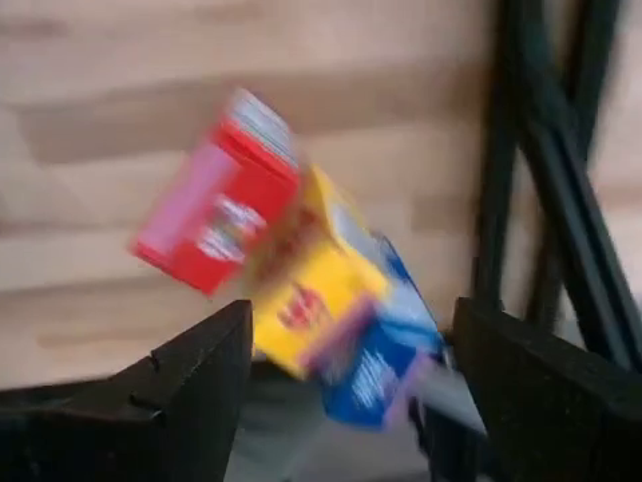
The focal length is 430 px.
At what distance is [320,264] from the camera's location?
19.7 centimetres

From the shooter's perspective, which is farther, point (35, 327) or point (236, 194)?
point (35, 327)

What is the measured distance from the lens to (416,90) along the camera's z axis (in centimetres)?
28.3

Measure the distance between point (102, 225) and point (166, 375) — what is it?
0.276 metres

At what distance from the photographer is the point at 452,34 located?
0.884ft

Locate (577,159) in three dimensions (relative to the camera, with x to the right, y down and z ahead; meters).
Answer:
(0.135, -0.043, 0.228)

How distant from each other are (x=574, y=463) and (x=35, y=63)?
31.4cm

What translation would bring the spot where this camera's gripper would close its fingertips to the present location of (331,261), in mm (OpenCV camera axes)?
(-5, -10, 88)

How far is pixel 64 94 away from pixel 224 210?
0.164 m

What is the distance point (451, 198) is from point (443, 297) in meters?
0.091

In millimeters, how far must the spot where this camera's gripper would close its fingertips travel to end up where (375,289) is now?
98

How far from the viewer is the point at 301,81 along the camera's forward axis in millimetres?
274

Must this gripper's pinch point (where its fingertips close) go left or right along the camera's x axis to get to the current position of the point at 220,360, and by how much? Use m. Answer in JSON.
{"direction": "left", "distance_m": 0.028}

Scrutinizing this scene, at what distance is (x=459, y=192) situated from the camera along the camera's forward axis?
32.0 cm

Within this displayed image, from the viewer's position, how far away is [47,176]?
28.6 centimetres

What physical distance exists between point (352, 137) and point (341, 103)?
0.077 ft

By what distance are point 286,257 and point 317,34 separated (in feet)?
0.478

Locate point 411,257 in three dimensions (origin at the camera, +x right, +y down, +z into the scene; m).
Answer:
(0.072, 0.013, 0.344)

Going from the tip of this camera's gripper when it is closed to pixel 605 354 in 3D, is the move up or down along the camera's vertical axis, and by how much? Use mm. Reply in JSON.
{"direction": "down", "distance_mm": 35}

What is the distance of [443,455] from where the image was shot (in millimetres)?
476

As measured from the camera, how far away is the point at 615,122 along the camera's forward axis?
29.9 centimetres

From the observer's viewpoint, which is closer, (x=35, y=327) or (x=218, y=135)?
(x=218, y=135)

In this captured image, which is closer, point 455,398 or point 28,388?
point 455,398

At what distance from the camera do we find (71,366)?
363 mm

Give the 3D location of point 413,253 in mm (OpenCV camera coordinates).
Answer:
(73, 10, 343)

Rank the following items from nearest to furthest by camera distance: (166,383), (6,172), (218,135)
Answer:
(166,383) < (218,135) < (6,172)

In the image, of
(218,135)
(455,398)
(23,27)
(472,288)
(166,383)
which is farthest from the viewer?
(472,288)
